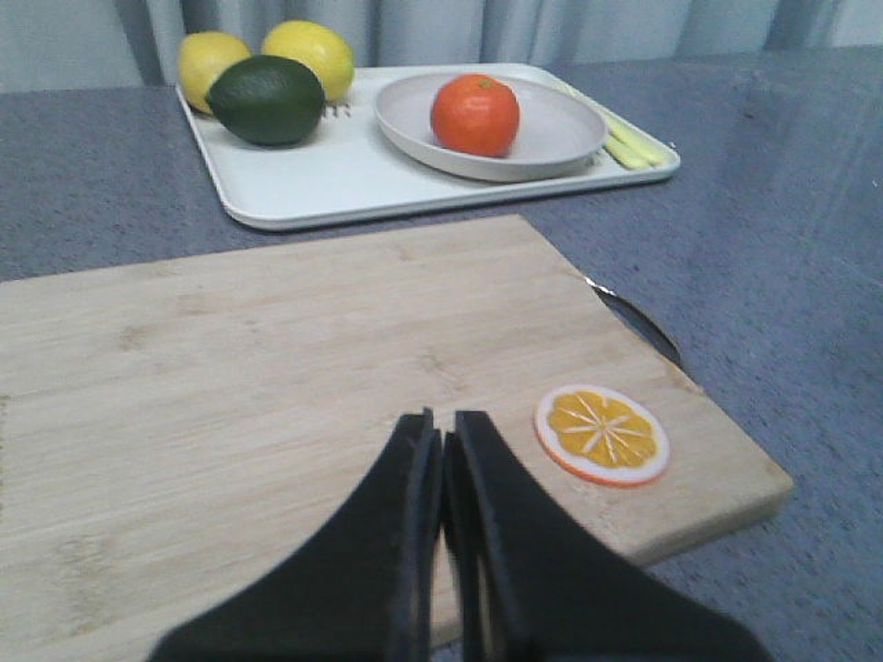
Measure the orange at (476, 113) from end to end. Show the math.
Actual span ≈ 6.7 cm
Edge pixels: (434, 103), (518, 124)
Apparent span = √((518 − 434)² + (124 − 103)²) = 87 px
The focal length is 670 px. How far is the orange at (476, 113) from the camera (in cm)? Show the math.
Distance from the camera = focal length × actual span / apparent span = 670 × 6.7 / 87 = 51.6 cm
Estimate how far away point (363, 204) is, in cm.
47.7
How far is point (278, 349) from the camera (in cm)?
32.8
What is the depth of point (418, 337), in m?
0.346
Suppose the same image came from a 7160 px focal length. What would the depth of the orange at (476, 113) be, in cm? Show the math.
Distance from the camera = focal length × actual span / apparent span = 7160 × 6.7 / 87 = 551.4 cm
